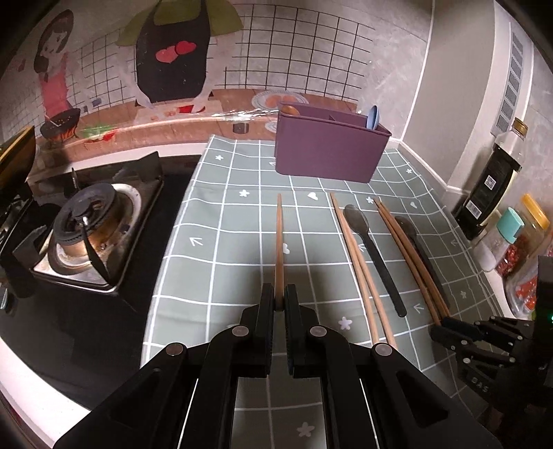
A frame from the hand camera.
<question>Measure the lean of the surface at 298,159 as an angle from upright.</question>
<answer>approximately 1 deg</answer>
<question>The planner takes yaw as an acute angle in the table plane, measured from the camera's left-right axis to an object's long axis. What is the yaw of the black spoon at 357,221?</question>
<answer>approximately 77 deg</answer>
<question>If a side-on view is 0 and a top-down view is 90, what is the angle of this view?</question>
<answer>approximately 44 deg</answer>
